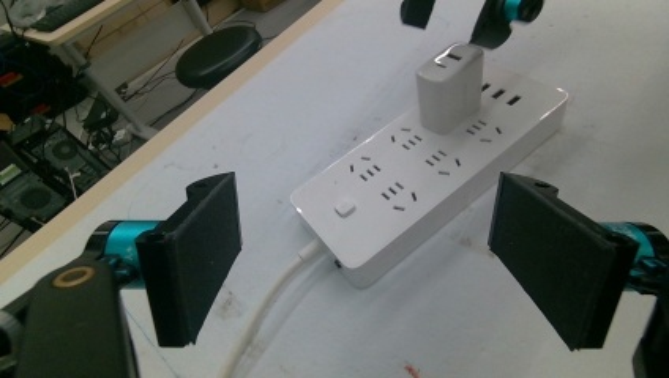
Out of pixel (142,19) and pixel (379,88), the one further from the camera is pixel (142,19).
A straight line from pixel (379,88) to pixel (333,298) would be twenty-three centimetres long.
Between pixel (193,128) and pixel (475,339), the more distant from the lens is pixel (193,128).
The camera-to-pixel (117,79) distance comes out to one hundred sixty-two centimetres.
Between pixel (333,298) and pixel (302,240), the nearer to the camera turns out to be pixel (333,298).
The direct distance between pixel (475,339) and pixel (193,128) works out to thirty-eight centimetres.
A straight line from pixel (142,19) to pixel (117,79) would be thirty-two centimetres long.
